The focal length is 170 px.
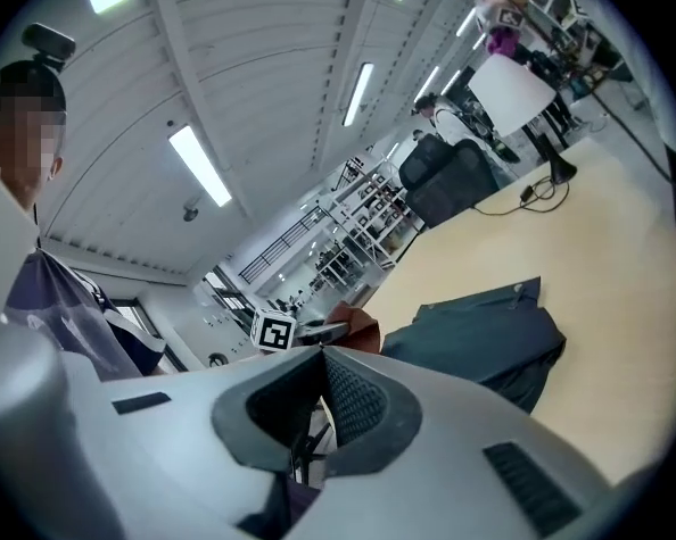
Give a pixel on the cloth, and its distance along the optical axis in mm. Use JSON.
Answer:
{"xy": [361, 324], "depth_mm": 377}

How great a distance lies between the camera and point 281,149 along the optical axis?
7.717ft

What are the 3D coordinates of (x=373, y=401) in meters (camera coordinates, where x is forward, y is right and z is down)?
(0.063, 0.016, 0.057)

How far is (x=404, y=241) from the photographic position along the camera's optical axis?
3.63 m

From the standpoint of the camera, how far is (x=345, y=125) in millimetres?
2480

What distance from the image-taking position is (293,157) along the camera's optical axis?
2.74 m

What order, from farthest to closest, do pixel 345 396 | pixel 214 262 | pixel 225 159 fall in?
pixel 214 262 → pixel 225 159 → pixel 345 396

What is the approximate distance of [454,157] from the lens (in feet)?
2.15

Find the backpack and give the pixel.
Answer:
[481,338]

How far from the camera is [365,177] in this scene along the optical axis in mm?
3605

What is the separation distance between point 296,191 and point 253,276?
2177 mm

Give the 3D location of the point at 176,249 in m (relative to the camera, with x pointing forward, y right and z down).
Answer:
(2.090, -2.578, -0.317)

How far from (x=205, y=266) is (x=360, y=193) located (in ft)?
11.96

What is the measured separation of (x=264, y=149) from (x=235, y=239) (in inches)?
74.42

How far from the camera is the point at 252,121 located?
1.50 meters

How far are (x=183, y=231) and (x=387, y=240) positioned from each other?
147.75 inches

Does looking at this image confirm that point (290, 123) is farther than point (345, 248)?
No

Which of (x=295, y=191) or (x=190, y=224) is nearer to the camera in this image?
(x=190, y=224)

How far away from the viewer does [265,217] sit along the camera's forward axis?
3.39 meters
